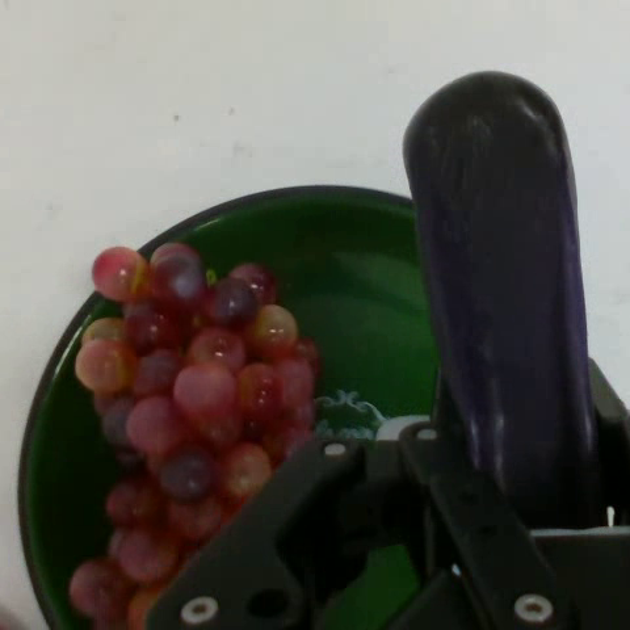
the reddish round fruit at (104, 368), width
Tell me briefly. Just about 0.8 in.
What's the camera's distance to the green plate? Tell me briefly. 13.2 in.
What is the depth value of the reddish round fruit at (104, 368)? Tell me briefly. I'd estimate 11.6 in.
